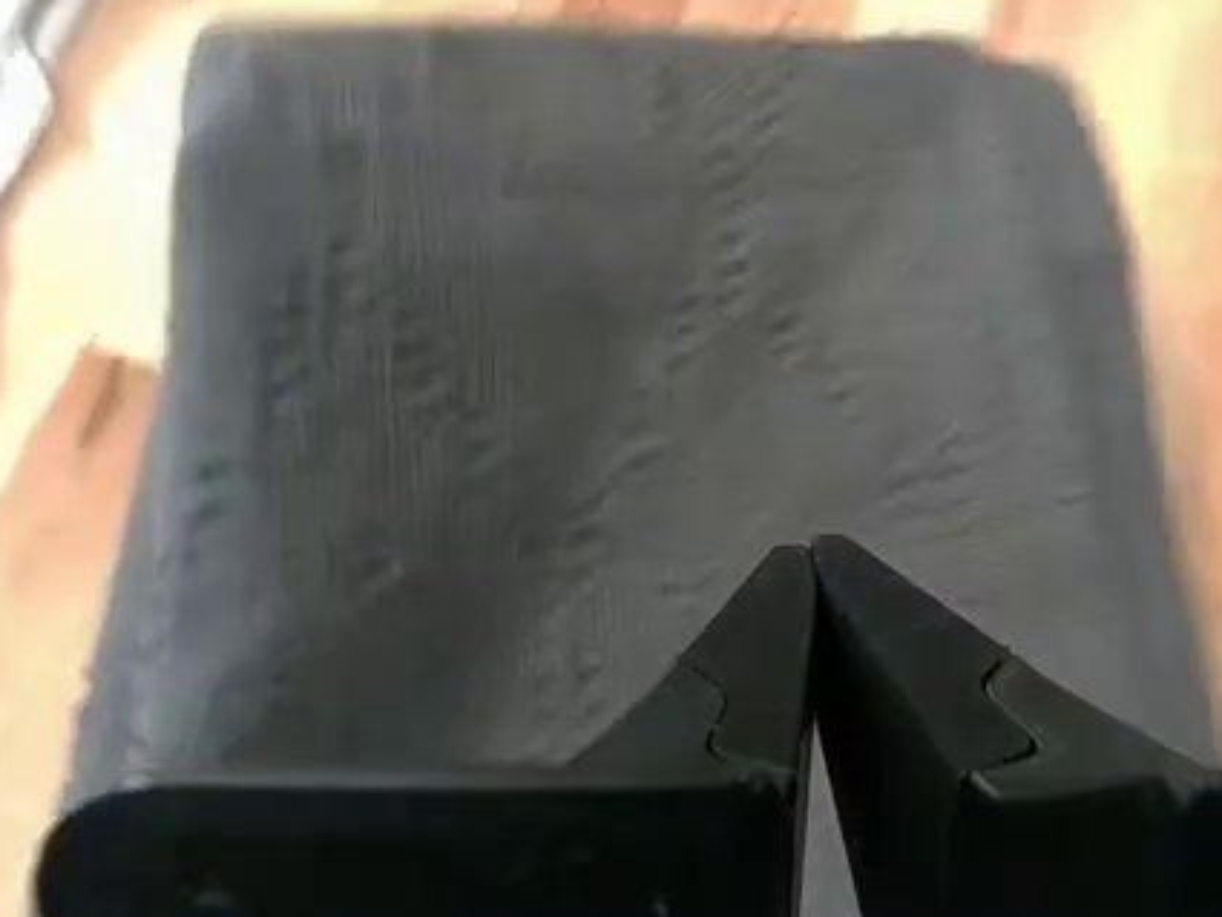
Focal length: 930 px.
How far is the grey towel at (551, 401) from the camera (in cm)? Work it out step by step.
True size: about 20.0 cm
Edge pixels: (160, 415), (1140, 380)
Apparent size = sqrt((1140 - 160)^2 + (415 - 380)^2) = 981 px
Distance from the camera = focal length * true size / apparent size = 930 * 20.0 / 981 = 19.0 cm
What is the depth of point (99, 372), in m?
0.177
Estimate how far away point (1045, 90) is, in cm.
23.6
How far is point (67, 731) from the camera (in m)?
0.156
